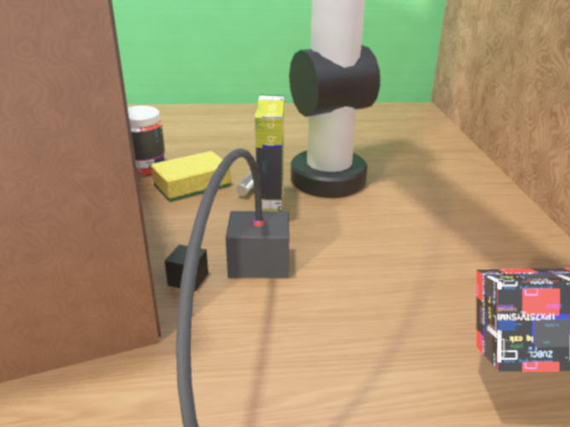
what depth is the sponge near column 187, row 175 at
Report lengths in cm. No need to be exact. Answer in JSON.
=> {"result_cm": 80}
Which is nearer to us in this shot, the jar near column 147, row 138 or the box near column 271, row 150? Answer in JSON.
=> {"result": "box"}
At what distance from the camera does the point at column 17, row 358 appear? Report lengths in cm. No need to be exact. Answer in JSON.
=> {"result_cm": 50}
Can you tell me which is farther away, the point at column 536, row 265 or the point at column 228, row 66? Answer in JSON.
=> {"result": "point at column 228, row 66"}
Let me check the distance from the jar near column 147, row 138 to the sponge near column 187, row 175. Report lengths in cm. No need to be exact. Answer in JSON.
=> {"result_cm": 10}
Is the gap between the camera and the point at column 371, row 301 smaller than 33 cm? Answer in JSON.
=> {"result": false}
